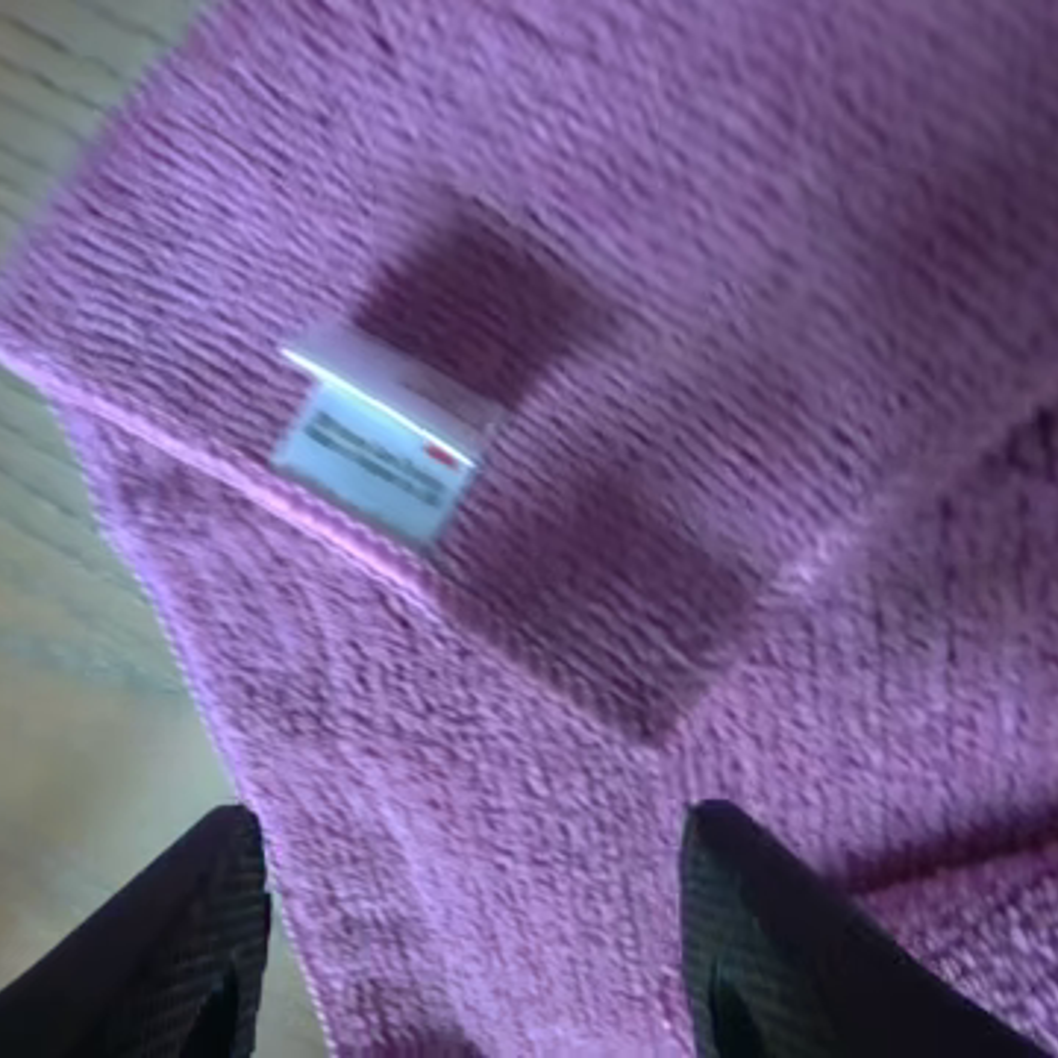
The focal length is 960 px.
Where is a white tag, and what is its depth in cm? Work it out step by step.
Position in the image: (389, 436)
Endpoints: (309, 397), (466, 483)
Apparent size = sqrt((466 - 309)^2 + (483 - 397)^2) = 179 px
Physical size: about 2.1 cm
Distance from the camera = focal length * physical size / apparent size = 960 * 2.1 / 179 = 11.3 cm
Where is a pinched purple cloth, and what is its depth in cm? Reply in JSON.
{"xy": [912, 280], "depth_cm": 9.1}
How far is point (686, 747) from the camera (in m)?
0.131
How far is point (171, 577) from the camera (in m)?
0.144
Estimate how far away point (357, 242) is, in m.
0.106
